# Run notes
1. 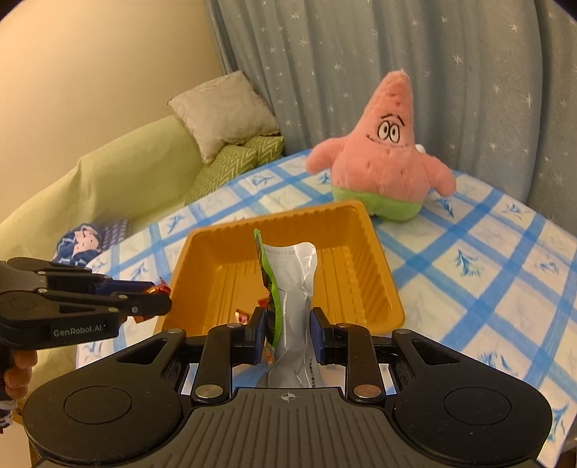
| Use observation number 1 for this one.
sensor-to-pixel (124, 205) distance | 1178 mm |
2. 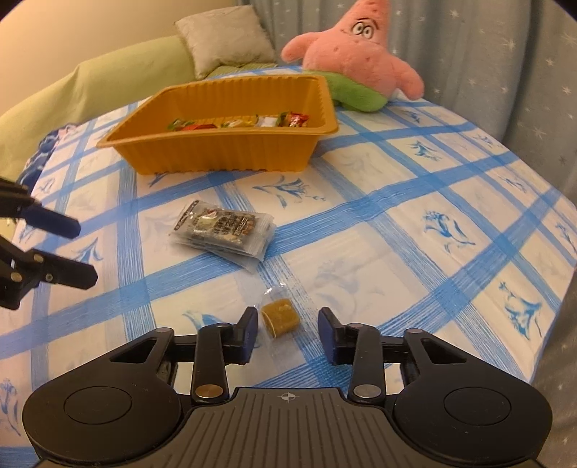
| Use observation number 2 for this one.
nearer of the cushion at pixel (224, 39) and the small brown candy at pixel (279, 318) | the small brown candy |
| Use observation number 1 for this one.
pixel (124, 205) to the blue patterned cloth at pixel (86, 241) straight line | 309 mm |
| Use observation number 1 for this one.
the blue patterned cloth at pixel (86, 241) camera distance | 935 mm |
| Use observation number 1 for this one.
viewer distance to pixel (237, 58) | 1201 mm |
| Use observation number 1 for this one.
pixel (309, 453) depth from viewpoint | 39 mm |
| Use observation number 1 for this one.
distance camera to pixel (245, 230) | 405 mm |
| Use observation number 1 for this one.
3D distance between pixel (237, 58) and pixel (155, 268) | 1316 mm |
